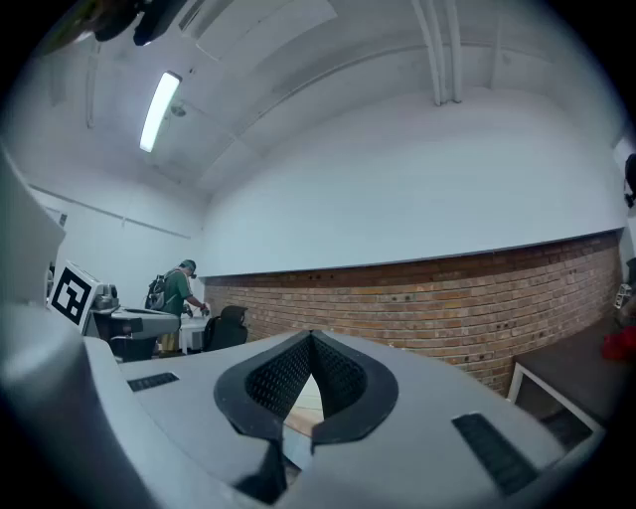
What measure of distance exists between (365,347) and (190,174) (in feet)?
11.076

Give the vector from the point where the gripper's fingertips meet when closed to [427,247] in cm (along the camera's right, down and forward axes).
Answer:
(64.7, -10.4, 64.3)

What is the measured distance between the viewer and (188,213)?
7.502 ft

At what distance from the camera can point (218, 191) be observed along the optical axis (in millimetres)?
2484

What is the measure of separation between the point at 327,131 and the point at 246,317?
7.372 ft

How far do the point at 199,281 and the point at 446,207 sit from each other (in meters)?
3.398

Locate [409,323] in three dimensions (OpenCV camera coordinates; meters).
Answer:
(0.599, 0.434, 0.827)

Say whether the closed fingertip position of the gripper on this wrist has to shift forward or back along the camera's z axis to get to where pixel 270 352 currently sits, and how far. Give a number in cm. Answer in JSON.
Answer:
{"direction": "back", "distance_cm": 2.9}

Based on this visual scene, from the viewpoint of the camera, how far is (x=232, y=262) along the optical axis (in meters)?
1.689

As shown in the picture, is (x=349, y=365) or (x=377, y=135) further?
(x=377, y=135)

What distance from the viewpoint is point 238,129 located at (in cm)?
142.2

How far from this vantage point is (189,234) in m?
2.290

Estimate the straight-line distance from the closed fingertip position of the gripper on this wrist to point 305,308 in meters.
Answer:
1.197

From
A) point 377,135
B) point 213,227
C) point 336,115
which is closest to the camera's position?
point 377,135

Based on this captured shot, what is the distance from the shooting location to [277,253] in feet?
4.316

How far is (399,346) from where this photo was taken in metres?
0.822

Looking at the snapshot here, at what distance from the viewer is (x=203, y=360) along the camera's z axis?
0.182 ft

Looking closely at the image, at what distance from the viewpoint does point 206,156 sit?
1.756 meters

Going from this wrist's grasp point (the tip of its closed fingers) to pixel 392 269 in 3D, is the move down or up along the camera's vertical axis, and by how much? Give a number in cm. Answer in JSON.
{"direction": "down", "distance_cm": 4.3}

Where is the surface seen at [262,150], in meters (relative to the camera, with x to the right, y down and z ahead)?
(-0.749, -1.474, 1.791)

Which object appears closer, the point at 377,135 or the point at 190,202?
the point at 377,135

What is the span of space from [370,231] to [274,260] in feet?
2.756

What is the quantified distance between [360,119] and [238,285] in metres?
2.331

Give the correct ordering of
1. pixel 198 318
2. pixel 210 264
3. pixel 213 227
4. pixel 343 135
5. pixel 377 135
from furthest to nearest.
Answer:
pixel 213 227 → pixel 210 264 → pixel 198 318 → pixel 343 135 → pixel 377 135

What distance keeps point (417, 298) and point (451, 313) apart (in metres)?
0.239

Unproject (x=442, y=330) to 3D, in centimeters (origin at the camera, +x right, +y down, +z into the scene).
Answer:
(78.2, 46.3, 71.3)
